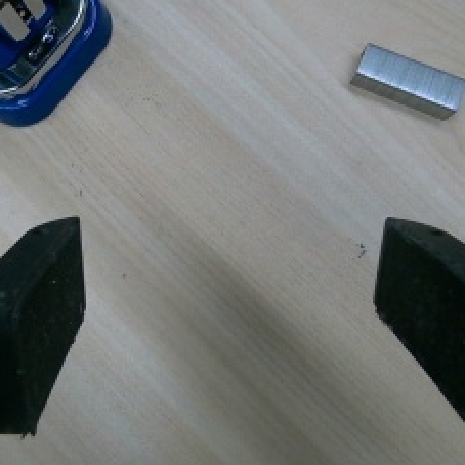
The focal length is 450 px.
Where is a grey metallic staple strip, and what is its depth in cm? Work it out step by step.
Pixel: (392, 76)
Edges: (361, 63), (460, 102)
Span in pixels = √((460 - 361)² + (102 - 63)²) = 106 px
True span ≈ 3.5 cm
Depth = focal length · true span / span in pixels = 450 · 3.5 / 106 = 14.9 cm
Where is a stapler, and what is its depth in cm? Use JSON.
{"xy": [9, 29], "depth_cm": 13.8}
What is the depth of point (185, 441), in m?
0.141
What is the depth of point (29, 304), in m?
0.069
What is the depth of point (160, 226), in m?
0.153
